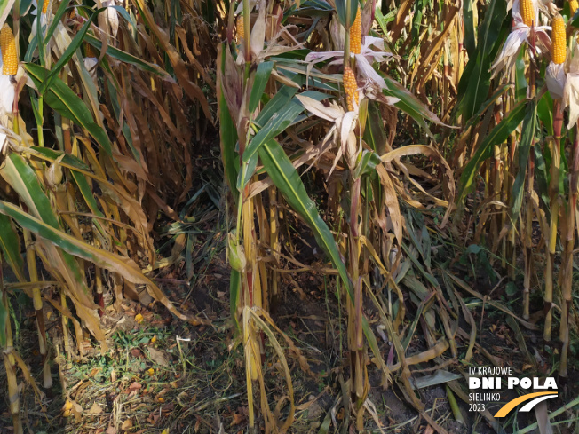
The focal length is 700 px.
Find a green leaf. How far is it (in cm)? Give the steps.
Location: (302, 203)
Edges: (265, 143), (353, 299)
Apparent size = √((353 − 265)² + (299 − 143)²) = 179 px
Physical size ≈ 51.0 cm
Depth = focal length × physical size / apparent size = 700 × 51.0 / 179 = 199.4 cm
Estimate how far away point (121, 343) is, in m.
2.774
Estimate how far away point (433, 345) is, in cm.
261.5
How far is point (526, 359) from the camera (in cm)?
258.8
